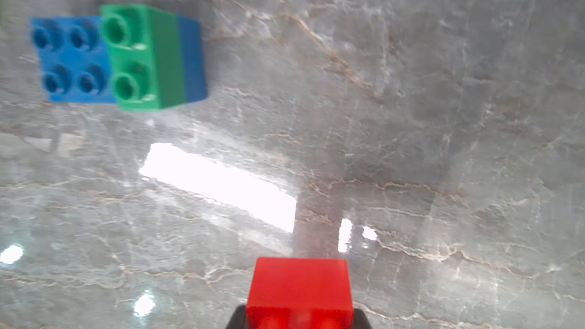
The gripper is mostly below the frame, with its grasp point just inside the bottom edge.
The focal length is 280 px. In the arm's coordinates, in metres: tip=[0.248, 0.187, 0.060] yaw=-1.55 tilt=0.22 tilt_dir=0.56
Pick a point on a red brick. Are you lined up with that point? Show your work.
Red brick: at (299, 290)
Going straight down, the gripper lands at: (299, 325)
Error right in the picture ≈ 0.000 m
Error up in the picture ≈ 0.015 m
Picture right, in the arm's axes = (cos(yaw), sin(yaw)) = (cos(-1.55), sin(-1.55)) = (0.021, -1.000)
Picture up, in the arm's axes = (-sin(yaw), cos(yaw)) = (1.000, 0.021)
Move = error right × picture right + error up × picture up = 0.000 × (0.021, -1.000) + 0.015 × (1.000, 0.021) = (0.015, 0.000) m
Target = tip + move = (0.248, 0.187) + (0.015, 0.000) = (0.263, 0.187) m
Distance to move = √(0.015² + 0.000²) = 0.015 m
Lined up (within 0.02 m)? 0.015 < 0.02, so yes
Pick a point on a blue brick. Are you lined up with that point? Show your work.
Blue brick: at (71, 60)
Going straight down, the gripper lands at: (299, 325)
Error right in the picture ≈ -0.099 m
Error up in the picture ≈ 0.081 m
Picture right, in the arm's axes = (cos(yaw), sin(yaw)) = (cos(-1.55), sin(-1.55)) = (0.021, -1.000)
Picture up, in the arm's axes = (-sin(yaw), cos(yaw)) = (1.000, 0.021)
Move = error right × picture right + error up × picture up = -0.099 × (0.021, -1.000) + 0.081 × (1.000, 0.021) = (0.079, 0.101) m
Target = tip + move = (0.248, 0.187) + (0.079, 0.101) = (0.327, 0.288) m
Distance to move = √(0.079² + 0.101²) = 0.128 m
Lined up (within 0.02 m)? 0.128 ≥ 0.02, so no
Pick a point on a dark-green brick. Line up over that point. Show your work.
Dark-green brick: at (142, 56)
Going straight down, the gripper lands at: (299, 325)
Error right in the picture ≈ -0.054 m
Error up in the picture ≈ 0.081 m
Picture right, in the arm's axes = (cos(yaw), sin(yaw)) = (cos(-1.55), sin(-1.55)) = (0.021, -1.000)
Picture up, in the arm's axes = (-sin(yaw), cos(yaw)) = (1.000, 0.021)
Move = error right × picture right + error up × picture up = -0.054 × (0.021, -1.000) + 0.081 × (1.000, 0.021) = (0.080, 0.056) m
Target = tip + move = (0.248, 0.187) + (0.080, 0.056) = (0.328, 0.243) m
Distance to move = √(0.080² + 0.056²) = 0.098 m
Already lined up (within 0.02 m)? 0.098 ≥ 0.02, so no
